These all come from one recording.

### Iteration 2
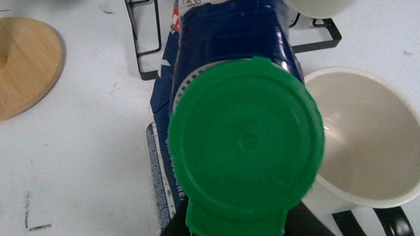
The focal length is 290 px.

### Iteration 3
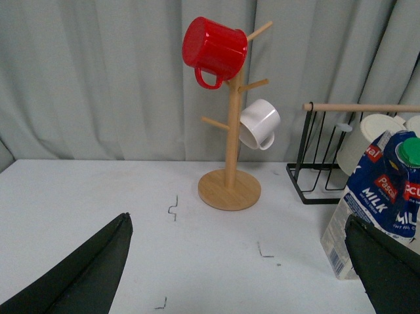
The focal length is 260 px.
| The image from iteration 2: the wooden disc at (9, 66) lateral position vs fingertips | left: 20 cm |
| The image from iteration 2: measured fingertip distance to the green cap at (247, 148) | 5 cm |
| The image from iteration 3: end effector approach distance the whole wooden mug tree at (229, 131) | 34 cm |
